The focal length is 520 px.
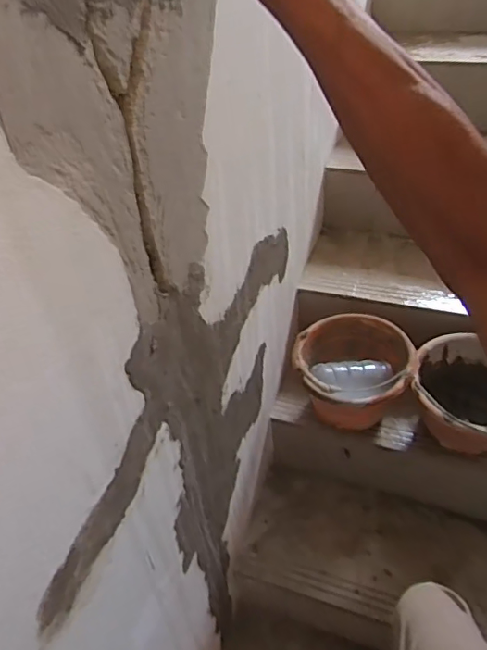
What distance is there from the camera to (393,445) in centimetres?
107.2

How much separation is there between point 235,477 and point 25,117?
0.774 m

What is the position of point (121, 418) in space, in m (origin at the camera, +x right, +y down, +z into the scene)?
(-0.126, 0.096, 0.533)

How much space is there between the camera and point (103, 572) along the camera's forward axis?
54.9 centimetres

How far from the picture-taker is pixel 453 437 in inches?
39.68

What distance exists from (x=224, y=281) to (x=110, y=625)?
1.481ft

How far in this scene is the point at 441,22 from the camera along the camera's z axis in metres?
1.344

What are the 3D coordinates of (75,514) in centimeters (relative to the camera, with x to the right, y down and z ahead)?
(-15.6, 17.6, 48.1)

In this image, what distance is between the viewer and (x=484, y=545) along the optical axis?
3.456ft

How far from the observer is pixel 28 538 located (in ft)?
1.389

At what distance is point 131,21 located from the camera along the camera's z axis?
433 mm

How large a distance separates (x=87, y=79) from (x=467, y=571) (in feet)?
3.580

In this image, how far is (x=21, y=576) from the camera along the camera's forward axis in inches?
16.67

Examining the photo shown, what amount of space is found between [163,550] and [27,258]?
0.495 meters

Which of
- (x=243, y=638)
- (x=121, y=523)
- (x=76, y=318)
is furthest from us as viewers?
(x=243, y=638)

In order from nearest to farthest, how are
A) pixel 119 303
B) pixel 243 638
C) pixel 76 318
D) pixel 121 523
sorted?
pixel 76 318 → pixel 119 303 → pixel 121 523 → pixel 243 638

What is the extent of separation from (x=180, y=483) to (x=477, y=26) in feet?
4.405

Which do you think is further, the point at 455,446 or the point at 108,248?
the point at 455,446

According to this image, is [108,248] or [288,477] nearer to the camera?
[108,248]

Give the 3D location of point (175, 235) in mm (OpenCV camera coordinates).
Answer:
(-76, -100, 579)

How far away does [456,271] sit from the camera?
33.3 centimetres

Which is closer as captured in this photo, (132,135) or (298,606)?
(132,135)

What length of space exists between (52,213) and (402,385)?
783 millimetres
